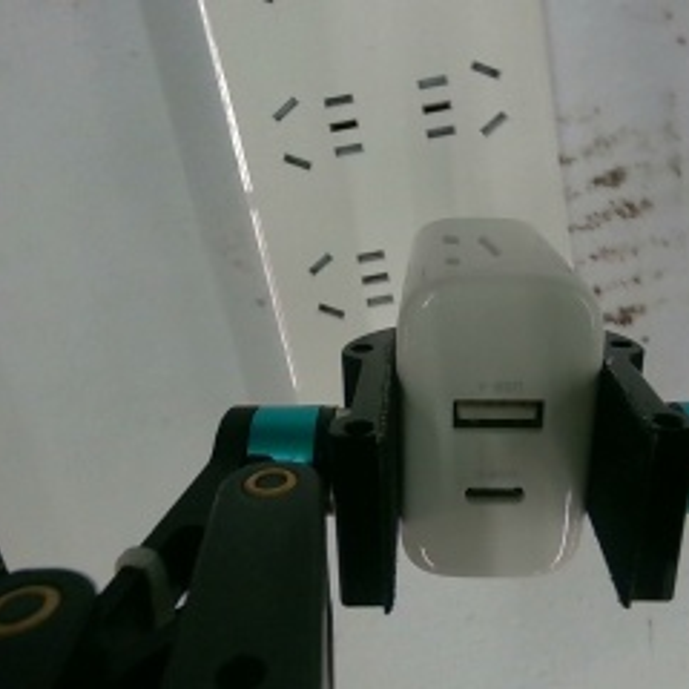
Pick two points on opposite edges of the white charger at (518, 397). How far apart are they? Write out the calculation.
Actual size ≈ 2.8 cm
Edges: (406, 397), (592, 397)
Size in pixels = 592 − 406 = 186 px
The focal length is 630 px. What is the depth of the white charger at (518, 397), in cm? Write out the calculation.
Distance from the camera = focal length × actual size ÷ size in pixels = 630 × 2.8 ÷ 186 = 9.5 cm
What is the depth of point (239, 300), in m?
0.21
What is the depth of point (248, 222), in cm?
20.0
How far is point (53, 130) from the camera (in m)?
0.19
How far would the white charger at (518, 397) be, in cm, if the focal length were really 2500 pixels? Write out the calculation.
Distance from the camera = focal length × actual size ÷ size in pixels = 2500 × 2.8 ÷ 186 = 37.6 cm
